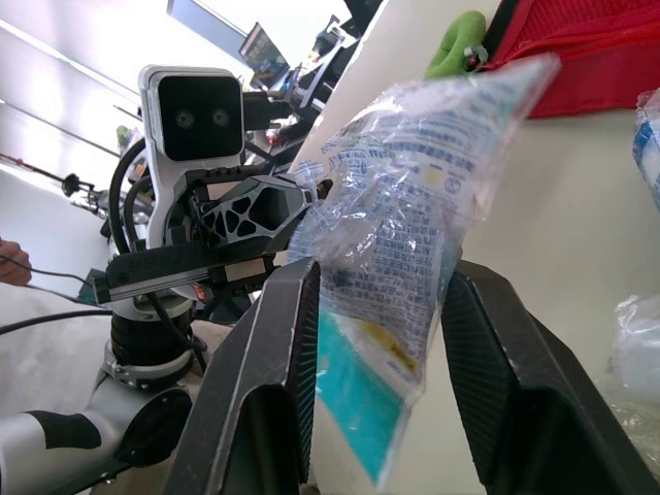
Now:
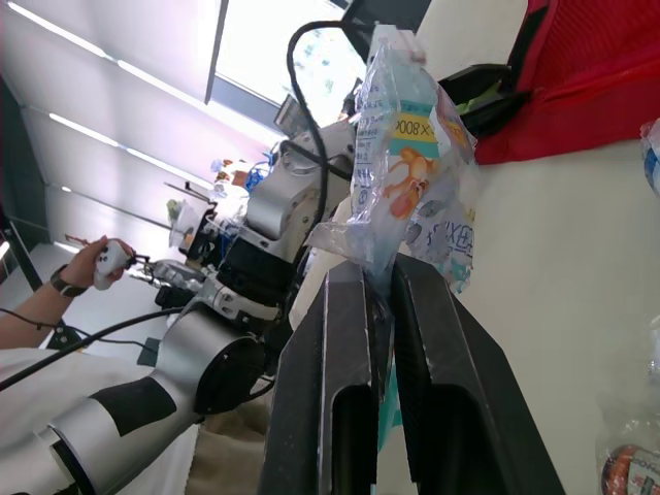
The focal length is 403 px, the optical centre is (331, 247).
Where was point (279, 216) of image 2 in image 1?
moved
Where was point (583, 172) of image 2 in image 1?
[568, 140]
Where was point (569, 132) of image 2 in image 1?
[560, 94]
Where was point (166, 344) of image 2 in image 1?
moved
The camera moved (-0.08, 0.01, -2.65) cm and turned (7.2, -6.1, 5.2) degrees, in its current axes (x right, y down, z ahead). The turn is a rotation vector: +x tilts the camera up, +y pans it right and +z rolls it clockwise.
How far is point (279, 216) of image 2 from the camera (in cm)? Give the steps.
In image 1: it moved, so can't triangulate
Depth by eye ≈ 33.6 cm
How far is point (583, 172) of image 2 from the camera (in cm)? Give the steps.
In image 1: (568, 140)
Lens distortion: small
Corrected for the turn = (568, 140) rotated by (-7.2, 6.1, -5.2) degrees = (612, 164)
Disparity in x = 612 − 583 = 29 px
Pixels from centre = 612 − 331 = 281 px
Depth = (focal length × move right − pixels from centre × move ahead) ÷ disparity = (403 × (-0.08) − 281 × (-2.65)) ÷ 29 = (-32.24 − (-744.65)) ÷ 29 = 712.41 ÷ 29 = 24.6 cm
